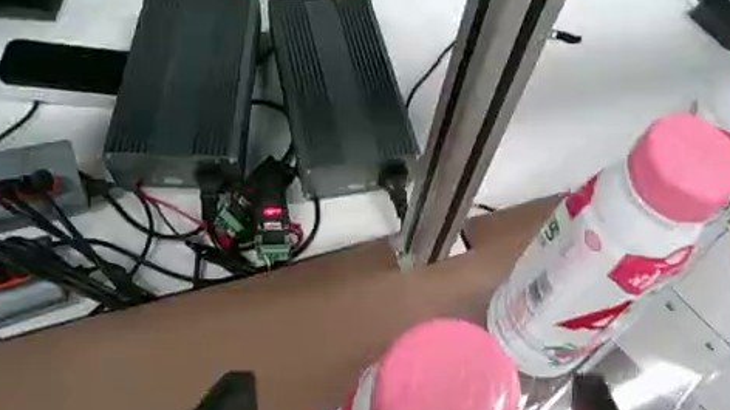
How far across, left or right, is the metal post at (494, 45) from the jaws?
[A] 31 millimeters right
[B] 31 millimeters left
[A]
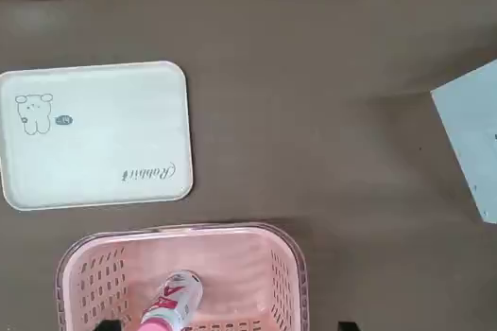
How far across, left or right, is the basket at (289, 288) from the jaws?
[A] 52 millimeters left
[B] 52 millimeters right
[B]
